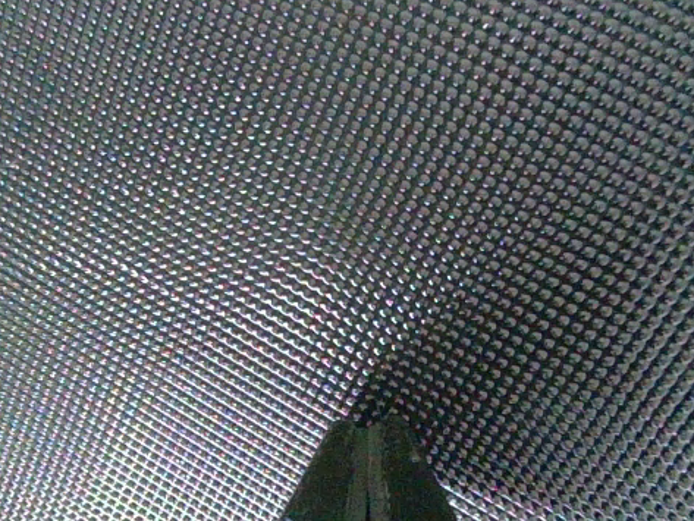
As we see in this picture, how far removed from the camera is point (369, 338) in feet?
0.326

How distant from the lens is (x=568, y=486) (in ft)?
0.320

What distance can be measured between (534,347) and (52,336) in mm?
93

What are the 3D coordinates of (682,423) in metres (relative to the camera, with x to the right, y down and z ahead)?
(0.053, 0.026, 0.090)

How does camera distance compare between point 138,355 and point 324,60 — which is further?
point 138,355

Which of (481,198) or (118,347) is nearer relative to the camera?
(481,198)

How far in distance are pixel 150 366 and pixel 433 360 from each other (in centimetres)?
5.5

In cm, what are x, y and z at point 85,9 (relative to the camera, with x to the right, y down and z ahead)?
(-4.4, -4.2, 9.6)

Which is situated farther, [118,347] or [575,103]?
[118,347]

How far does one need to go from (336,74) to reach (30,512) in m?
0.112

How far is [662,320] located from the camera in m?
0.087

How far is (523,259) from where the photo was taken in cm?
8.9

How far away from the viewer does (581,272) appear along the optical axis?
88 mm

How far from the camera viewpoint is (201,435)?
113 millimetres

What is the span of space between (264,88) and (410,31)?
25mm

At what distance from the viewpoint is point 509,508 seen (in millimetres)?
102

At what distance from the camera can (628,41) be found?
78 millimetres

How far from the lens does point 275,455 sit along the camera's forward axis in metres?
0.110

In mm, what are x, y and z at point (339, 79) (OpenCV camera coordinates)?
(-1, -28, 89)

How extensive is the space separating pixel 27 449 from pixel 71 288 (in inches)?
1.62

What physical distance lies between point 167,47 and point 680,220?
0.085m
